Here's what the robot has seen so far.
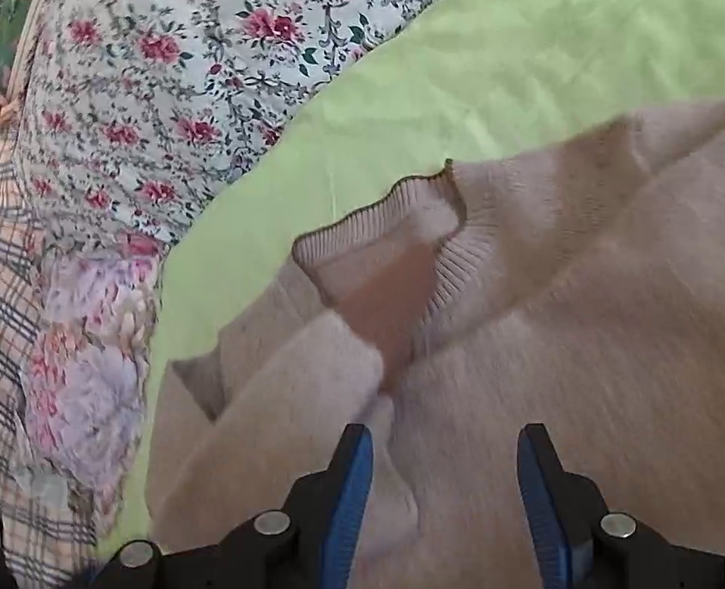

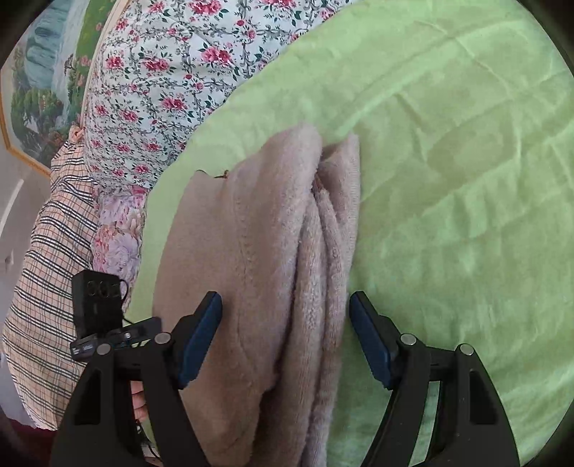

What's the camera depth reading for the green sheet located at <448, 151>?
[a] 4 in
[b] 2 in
a
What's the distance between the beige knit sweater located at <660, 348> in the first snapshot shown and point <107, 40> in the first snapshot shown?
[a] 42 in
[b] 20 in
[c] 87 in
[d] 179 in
b
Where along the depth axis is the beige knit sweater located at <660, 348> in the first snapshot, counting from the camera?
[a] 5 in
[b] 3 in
a
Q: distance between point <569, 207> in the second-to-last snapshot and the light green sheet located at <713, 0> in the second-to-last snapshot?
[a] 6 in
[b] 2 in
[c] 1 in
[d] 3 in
a
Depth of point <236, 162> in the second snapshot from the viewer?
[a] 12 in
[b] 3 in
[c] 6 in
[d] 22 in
a
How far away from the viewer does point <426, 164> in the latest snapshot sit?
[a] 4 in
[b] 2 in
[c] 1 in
a
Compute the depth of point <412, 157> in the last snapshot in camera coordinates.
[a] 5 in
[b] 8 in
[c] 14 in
a
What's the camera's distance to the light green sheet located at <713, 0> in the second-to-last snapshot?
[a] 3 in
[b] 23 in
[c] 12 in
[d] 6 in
d
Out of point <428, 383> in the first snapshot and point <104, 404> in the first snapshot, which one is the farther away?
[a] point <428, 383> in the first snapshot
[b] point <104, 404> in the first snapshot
b
